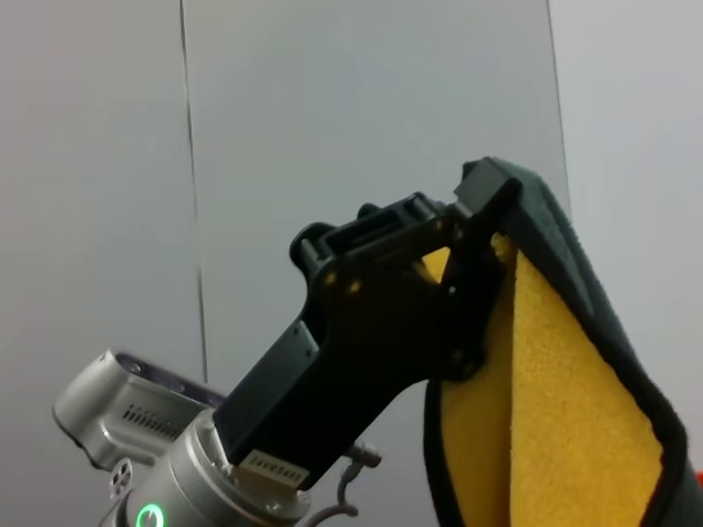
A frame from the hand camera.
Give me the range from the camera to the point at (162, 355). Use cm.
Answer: about 63.0cm
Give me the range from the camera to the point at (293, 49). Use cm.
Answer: about 67.8cm
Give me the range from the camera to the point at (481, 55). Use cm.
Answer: about 73.6cm
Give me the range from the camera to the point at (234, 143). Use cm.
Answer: about 65.7cm
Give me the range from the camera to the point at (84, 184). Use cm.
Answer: about 61.9cm
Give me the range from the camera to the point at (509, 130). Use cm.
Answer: about 74.1cm
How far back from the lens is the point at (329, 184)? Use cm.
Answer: about 68.1cm
